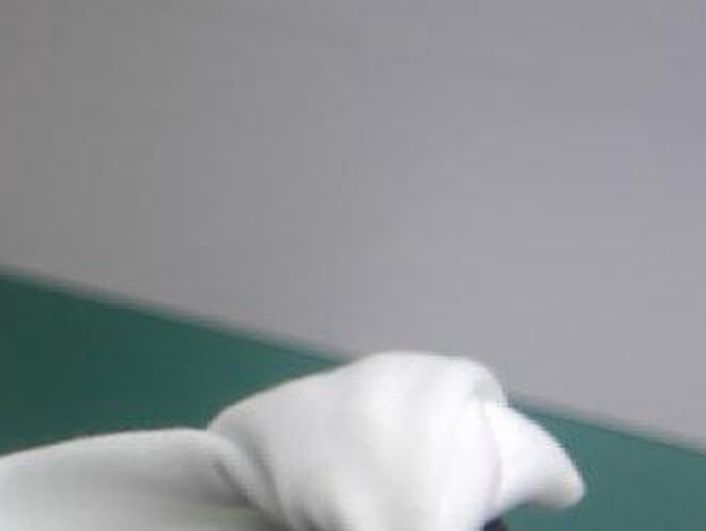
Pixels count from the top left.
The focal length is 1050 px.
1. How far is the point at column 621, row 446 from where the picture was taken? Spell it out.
six hundred ninety-five millimetres
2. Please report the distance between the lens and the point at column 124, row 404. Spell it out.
six hundred eighty-seven millimetres
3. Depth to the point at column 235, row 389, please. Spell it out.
seven hundred five millimetres
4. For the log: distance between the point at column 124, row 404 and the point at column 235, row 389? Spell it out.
seventy-two millimetres
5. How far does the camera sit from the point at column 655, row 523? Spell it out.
six hundred fifty-four millimetres
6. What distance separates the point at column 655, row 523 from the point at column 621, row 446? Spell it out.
fifty-nine millimetres
